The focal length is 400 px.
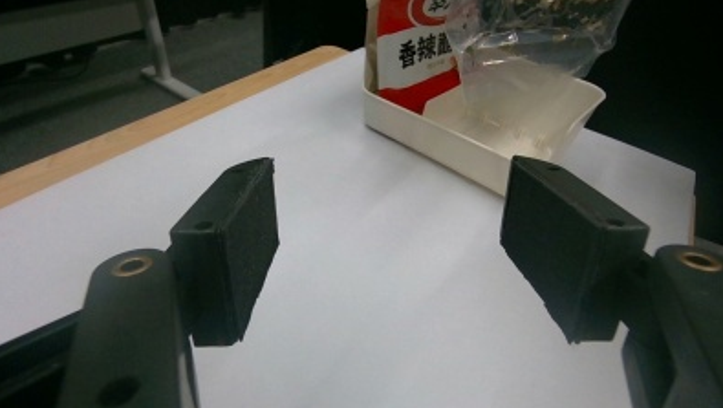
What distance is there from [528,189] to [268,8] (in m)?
1.53

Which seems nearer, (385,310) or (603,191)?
(385,310)

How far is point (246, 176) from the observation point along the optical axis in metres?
0.10

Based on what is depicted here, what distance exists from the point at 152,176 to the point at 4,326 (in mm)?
164

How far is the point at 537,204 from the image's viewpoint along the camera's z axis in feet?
0.31

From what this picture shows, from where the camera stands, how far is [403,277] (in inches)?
12.68

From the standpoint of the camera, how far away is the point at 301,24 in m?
1.48

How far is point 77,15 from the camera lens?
4.772 feet

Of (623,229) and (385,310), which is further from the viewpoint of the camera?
(385,310)

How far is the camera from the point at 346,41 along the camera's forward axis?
4.577 ft

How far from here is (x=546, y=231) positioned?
3.58 inches

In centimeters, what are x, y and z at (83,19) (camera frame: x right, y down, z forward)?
(-103.3, -68.7, 147.5)

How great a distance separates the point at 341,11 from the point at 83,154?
113.0 centimetres

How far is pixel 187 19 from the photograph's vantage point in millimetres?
2310

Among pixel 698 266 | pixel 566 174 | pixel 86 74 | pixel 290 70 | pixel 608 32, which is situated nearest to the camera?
pixel 698 266

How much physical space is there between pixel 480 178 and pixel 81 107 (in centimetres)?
178.9

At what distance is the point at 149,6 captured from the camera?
1.57 m

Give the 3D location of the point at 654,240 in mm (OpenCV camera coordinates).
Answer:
(290, 36, 387)

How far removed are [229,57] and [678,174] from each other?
209.0cm

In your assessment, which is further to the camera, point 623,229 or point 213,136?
point 213,136

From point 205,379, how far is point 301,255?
11.5 cm

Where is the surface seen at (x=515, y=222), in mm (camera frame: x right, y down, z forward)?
(41, 5, 104)

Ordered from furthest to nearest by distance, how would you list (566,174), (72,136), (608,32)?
(72,136) > (608,32) > (566,174)
